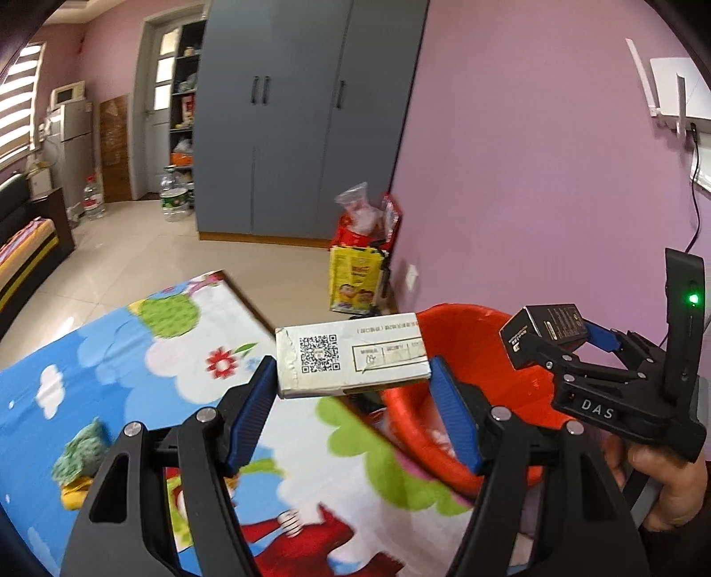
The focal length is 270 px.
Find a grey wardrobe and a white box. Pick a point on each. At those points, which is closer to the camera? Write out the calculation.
Grey wardrobe: at (302, 116), depth ~ 122.6 cm
White box: at (350, 360), depth ~ 11.4 cm
Depths: 11.4 < 122.6
Closer to the camera: white box
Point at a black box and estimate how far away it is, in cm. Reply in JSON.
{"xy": [539, 331], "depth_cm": 16.5}
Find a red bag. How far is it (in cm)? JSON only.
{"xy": [368, 221], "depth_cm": 147.8}
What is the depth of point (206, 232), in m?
1.585
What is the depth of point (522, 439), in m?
0.059
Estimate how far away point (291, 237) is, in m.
1.680
